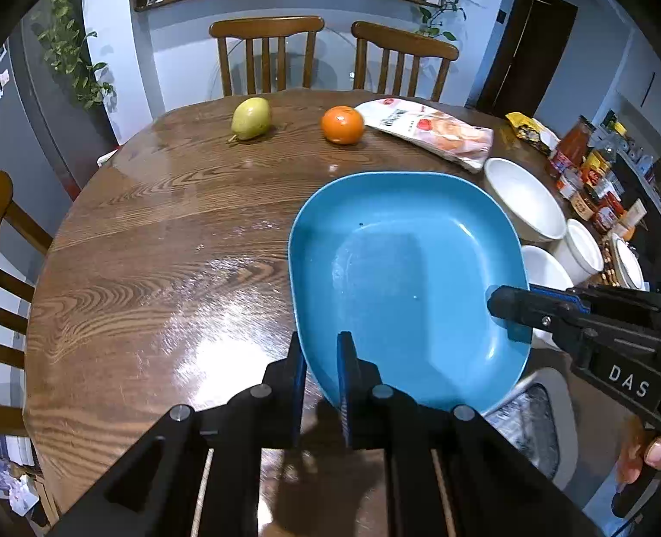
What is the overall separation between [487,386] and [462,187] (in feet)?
0.362

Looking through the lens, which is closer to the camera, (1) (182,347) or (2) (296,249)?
(2) (296,249)

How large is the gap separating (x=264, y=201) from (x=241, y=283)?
0.100 meters

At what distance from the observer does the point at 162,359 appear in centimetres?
17.5

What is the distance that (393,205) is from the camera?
5.83 inches

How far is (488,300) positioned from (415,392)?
67 mm

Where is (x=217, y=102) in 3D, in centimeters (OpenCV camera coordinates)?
(-21.5, -32.2, 40.4)

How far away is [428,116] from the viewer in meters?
0.349

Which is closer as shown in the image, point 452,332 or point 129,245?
point 452,332

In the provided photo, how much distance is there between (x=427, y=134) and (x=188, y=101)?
4.021 ft

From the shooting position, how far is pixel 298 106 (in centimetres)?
40.0

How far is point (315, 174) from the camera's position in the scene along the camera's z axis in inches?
11.88

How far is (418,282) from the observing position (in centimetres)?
13.9

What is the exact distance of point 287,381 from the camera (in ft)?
0.277

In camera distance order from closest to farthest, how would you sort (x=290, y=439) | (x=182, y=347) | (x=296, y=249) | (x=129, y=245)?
(x=290, y=439)
(x=296, y=249)
(x=182, y=347)
(x=129, y=245)

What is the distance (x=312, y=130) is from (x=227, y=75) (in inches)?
30.30

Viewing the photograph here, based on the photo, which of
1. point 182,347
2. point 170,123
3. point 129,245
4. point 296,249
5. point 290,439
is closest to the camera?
point 290,439

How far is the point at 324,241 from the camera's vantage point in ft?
0.458

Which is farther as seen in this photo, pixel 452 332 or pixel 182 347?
pixel 182 347

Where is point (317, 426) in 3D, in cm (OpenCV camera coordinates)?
(-0.9, 11.3, 16.6)

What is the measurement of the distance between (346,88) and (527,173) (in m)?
1.165

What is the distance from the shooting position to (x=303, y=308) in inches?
4.85

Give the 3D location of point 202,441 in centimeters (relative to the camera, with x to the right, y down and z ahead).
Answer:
(-3.9, 5.2, 6.1)
